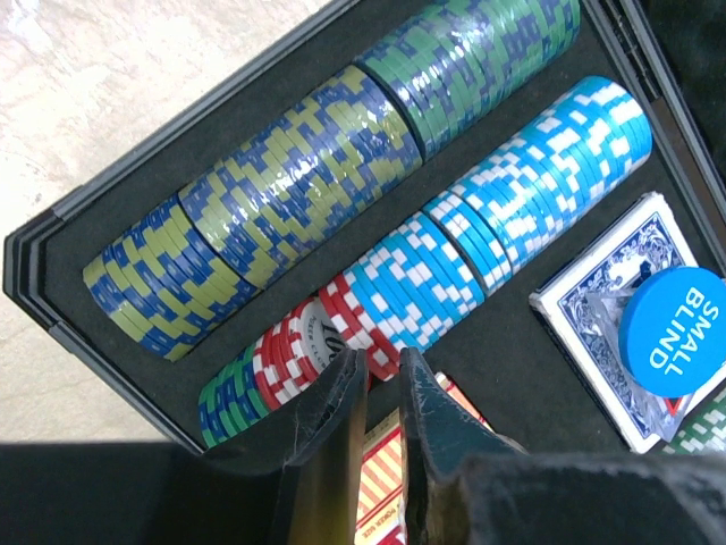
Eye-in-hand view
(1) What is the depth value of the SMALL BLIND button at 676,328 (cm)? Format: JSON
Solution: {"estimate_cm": 16.6}
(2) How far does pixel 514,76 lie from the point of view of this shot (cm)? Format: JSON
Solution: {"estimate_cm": 15.3}
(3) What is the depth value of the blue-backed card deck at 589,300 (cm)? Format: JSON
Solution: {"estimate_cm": 17.4}
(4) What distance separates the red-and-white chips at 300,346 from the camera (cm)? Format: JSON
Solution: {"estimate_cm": 15.6}
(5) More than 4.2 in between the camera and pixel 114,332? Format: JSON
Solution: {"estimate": true}
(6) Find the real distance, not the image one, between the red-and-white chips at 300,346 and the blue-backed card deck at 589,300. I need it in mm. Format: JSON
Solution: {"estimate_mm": 106}
